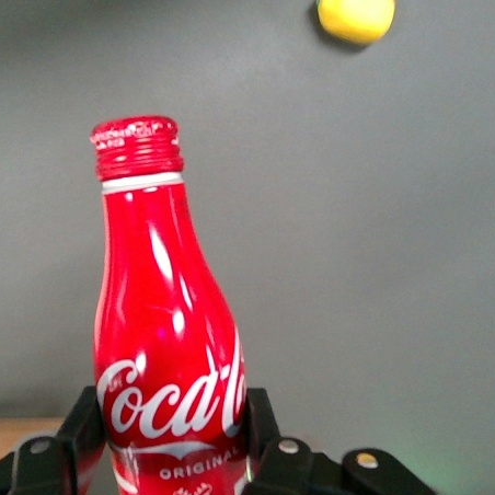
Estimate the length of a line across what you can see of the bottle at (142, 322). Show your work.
Actual span ≈ 4.3 cm
Endpoints: (95, 326), (231, 317)
Span in pixels = √((231 - 95)² + (326 - 317)²) = 136 px
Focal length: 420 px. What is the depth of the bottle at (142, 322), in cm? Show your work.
Depth = focal length × actual span / span in pixels = 420 × 4.3 / 136 = 13.3 cm
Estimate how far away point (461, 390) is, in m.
0.58
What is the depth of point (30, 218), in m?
0.49
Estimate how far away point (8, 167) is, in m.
0.48
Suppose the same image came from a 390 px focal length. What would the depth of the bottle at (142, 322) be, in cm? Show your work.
Depth = focal length × actual span / span in pixels = 390 × 4.3 / 136 = 12.3 cm
